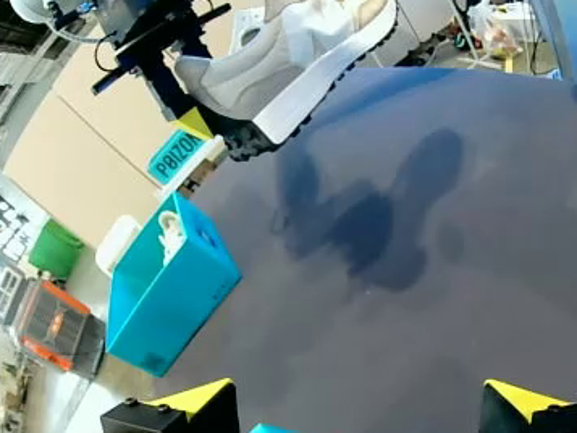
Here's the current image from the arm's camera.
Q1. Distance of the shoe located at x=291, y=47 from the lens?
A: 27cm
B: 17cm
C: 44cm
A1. A

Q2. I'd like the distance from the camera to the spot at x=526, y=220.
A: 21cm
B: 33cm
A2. B

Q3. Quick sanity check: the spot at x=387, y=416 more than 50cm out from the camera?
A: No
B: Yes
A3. A

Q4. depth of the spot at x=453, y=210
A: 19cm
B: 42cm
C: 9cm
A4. B

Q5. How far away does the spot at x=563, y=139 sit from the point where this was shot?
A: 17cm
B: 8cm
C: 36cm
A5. C

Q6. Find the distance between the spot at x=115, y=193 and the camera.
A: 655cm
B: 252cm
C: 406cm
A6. B

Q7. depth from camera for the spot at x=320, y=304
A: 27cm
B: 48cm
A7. B

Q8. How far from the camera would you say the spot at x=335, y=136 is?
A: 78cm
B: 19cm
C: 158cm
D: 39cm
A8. A

